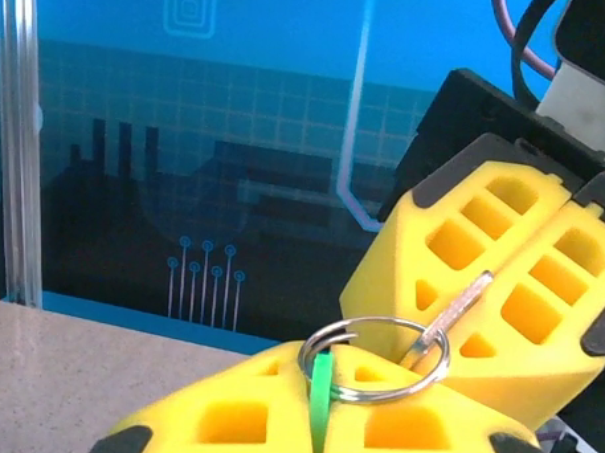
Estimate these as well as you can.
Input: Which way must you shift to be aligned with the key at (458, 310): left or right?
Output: Right
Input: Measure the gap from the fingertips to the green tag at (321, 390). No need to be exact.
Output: 2 centimeters
